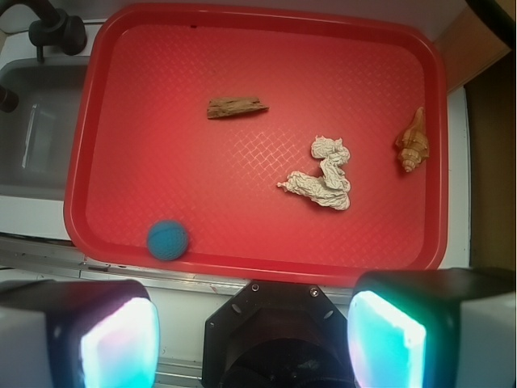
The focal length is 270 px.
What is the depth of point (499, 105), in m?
0.26
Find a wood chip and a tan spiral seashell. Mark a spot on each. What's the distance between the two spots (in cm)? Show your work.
Wood chip: at (236, 108), depth ≈ 28.7 cm
Tan spiral seashell: at (413, 141), depth ≈ 27.6 cm
Gap in the image plane ≈ 19.3 cm
Depth gap = 28.7 - 27.6 = 1.1 cm
Distance = sqrt(gap in the image plane^2 + depth gap^2) = sqrt(19.3^2 + 1.1^2) = 19.3 cm
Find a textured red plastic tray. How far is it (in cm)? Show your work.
Pixel: (242, 242)
Edge pixels: (76, 126), (447, 161)
Span in pixels = sqrt((447 - 76)^2 + (161 - 126)^2) = 373 px
Actual span ≈ 41.5 cm
Distance = focal length * actual span / span in pixels = 270 * 41.5 / 373 = 30.0 cm
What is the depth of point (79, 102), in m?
0.31
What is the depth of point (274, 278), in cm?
27.5
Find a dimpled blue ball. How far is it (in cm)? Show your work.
Pixel: (168, 239)
Edge pixels: (147, 240), (188, 240)
Span in pixels = 188 - 147 = 41 px
Actual span ≈ 4.0 cm
Distance = focal length * actual span / span in pixels = 270 * 4.0 / 41 = 26.3 cm
